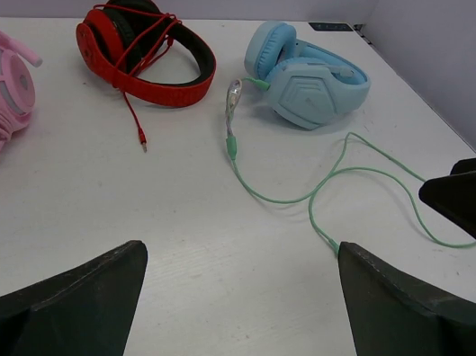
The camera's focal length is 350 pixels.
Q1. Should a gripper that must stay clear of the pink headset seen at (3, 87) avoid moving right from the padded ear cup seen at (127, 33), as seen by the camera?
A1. no

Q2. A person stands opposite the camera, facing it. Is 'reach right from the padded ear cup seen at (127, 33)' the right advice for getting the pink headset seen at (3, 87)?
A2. yes

